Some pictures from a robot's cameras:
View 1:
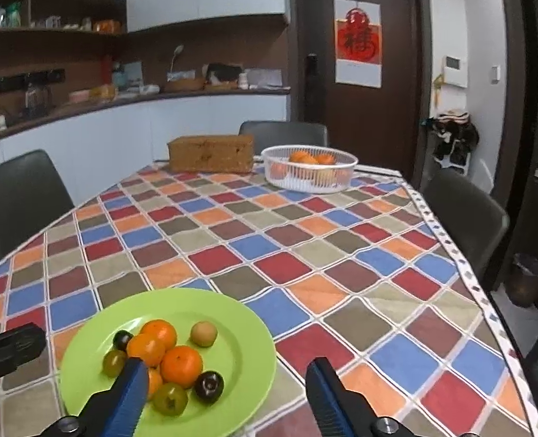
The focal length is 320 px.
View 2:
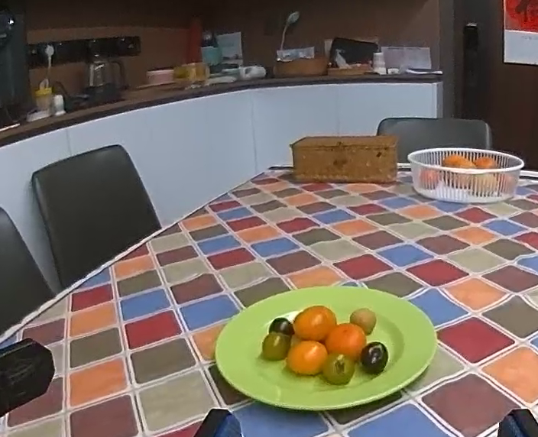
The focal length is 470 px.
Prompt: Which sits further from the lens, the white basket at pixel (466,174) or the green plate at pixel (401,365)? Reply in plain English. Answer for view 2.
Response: The white basket, I'd say.

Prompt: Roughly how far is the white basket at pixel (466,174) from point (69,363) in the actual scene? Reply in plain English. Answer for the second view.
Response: Just about 30 inches.

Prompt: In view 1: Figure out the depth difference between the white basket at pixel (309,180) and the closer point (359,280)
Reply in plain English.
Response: Estimated 14 inches.

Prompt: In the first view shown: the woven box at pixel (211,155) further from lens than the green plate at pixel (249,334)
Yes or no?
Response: Yes.

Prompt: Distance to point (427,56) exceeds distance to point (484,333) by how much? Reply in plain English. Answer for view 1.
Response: 57 inches, approximately.

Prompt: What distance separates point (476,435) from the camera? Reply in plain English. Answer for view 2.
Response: That's 12 inches.

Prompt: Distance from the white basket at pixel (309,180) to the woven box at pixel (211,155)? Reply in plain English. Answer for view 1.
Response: It's about 12 inches.

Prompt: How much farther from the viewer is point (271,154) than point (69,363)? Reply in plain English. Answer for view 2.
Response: That's about 72 inches.

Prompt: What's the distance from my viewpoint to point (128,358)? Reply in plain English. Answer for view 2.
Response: About 19 inches from the camera.

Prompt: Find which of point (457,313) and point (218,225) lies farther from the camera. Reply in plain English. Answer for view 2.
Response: Point (218,225) is further away.

